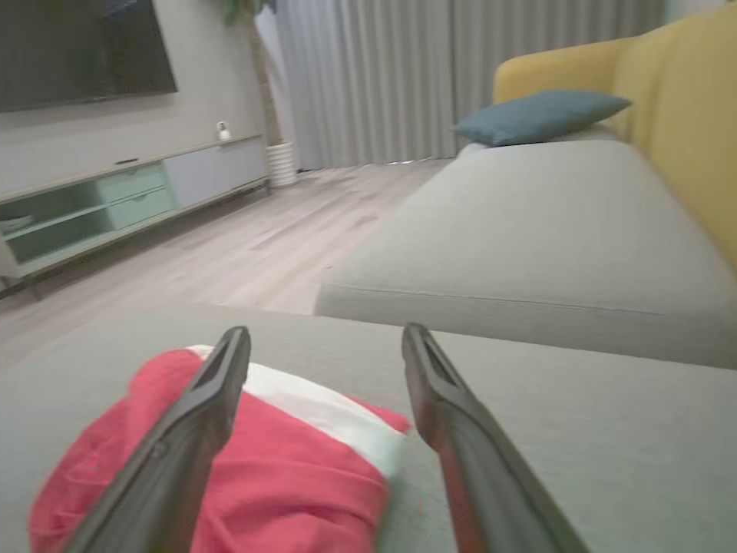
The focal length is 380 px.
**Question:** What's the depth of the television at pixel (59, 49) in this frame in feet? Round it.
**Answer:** 6 ft

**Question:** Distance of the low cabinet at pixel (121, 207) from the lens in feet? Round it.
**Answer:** 7 ft

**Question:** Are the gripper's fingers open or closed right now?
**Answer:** Open

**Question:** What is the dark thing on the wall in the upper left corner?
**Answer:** A television

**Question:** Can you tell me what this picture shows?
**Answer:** A gripper reaches toward a crumpled red and white cloth on a grey sofa in a living room.

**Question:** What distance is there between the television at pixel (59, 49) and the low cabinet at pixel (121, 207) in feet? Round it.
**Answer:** 3 ft

